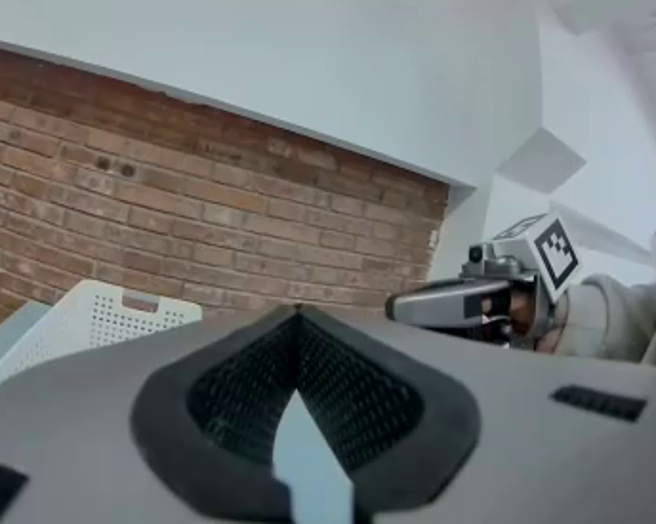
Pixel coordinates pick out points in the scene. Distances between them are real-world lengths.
The distance from pixel (332,157) to pixel (531,143) is 25.1 inches.
Between pixel (531,143) and pixel (412,227), the nearer to the camera turns out to be pixel (531,143).
Pixel (332,157) is at a depth of 33.0 inches.
